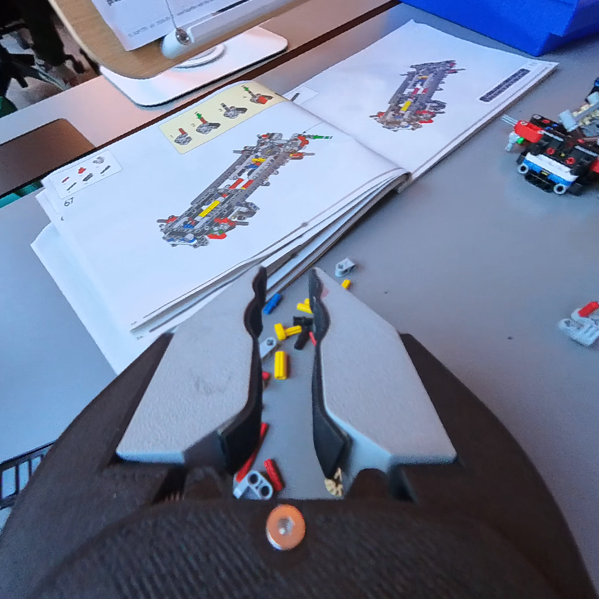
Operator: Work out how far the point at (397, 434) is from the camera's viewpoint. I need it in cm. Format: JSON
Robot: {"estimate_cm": 6.8}
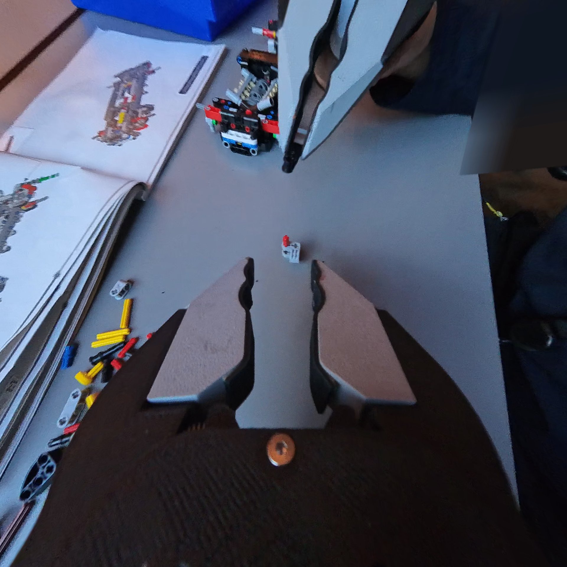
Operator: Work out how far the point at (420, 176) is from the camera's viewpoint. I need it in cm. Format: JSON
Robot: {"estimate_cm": 24.3}
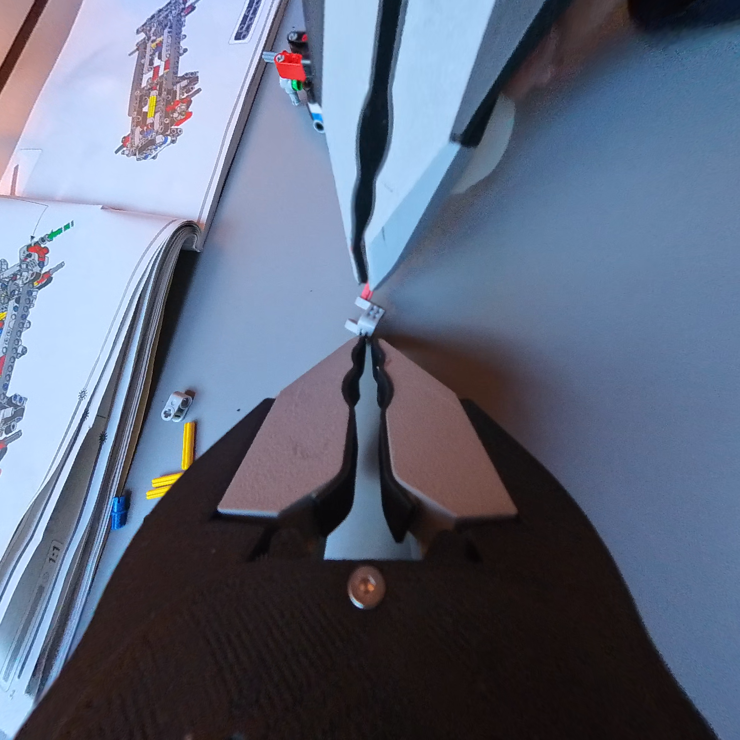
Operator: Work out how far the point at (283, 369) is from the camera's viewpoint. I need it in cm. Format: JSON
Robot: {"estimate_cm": 16.2}
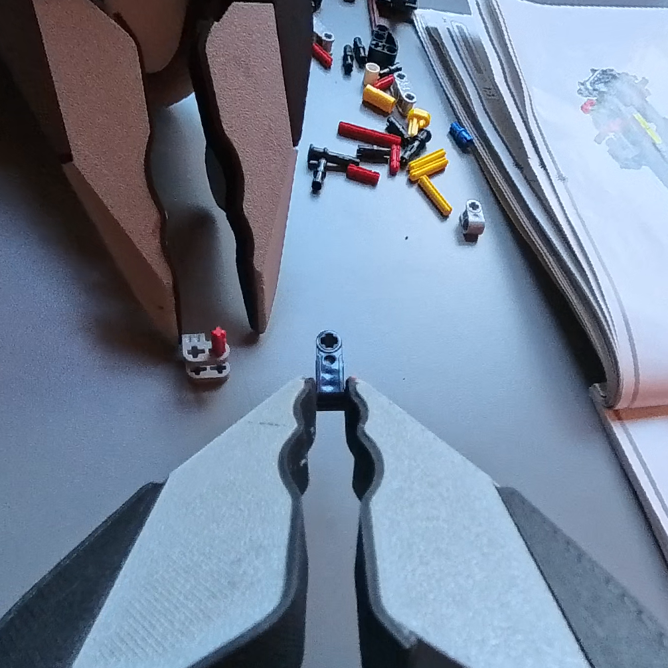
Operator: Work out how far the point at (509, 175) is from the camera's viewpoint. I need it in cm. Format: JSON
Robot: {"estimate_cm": 27.5}
